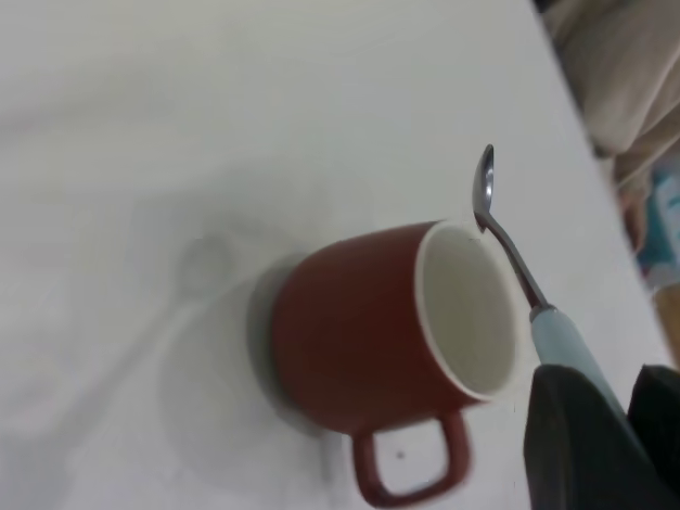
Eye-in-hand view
estimated depth of the spot at pixel 586,279 - 630 mm
true distance the spot at pixel 264,327 to the spot at pixel 331,207 - 89 mm
point-to-point distance the spot at pixel 231,270–the spot at pixel 77,154 - 81 mm
